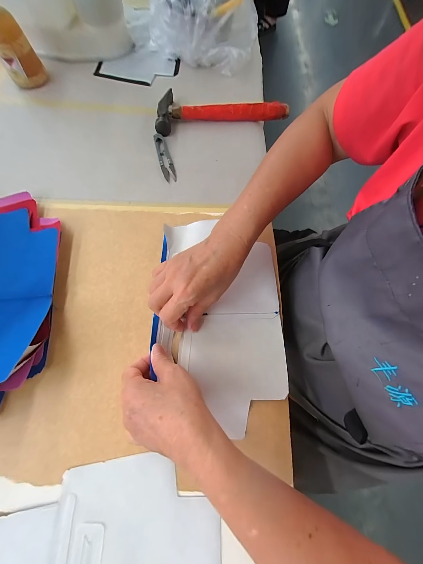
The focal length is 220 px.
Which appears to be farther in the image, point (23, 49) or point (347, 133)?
point (23, 49)

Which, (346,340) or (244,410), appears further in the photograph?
(244,410)

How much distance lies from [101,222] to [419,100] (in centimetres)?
39.1

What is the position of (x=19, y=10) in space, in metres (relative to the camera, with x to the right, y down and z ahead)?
(-0.342, -0.484, 0.395)

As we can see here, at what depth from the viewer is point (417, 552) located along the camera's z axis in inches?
11.93

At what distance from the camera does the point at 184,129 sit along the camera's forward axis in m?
0.419

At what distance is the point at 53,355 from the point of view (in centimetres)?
28.7

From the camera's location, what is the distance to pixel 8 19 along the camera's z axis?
0.364 metres

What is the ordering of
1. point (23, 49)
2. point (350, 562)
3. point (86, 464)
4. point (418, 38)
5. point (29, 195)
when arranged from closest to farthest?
point (350, 562), point (418, 38), point (86, 464), point (29, 195), point (23, 49)

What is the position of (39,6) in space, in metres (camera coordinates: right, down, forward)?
(-0.307, -0.491, 0.395)

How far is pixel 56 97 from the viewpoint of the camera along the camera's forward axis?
1.467ft

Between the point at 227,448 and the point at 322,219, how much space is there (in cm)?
137.1

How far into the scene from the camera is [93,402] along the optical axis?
27.2 cm

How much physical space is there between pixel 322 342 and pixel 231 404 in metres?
0.133

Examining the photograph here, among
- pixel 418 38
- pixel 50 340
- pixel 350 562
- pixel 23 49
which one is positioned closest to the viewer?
pixel 350 562

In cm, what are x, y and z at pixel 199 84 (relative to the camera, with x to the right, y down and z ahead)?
(-2.6, -43.0, 48.4)

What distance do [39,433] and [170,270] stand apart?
24.7 centimetres

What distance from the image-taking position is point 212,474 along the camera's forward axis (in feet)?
0.542

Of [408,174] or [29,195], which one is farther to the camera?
[29,195]

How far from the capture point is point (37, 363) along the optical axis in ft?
0.913

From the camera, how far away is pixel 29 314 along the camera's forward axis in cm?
28.4

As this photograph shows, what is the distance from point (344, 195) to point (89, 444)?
1453 mm

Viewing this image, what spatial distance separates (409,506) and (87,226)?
0.641 meters
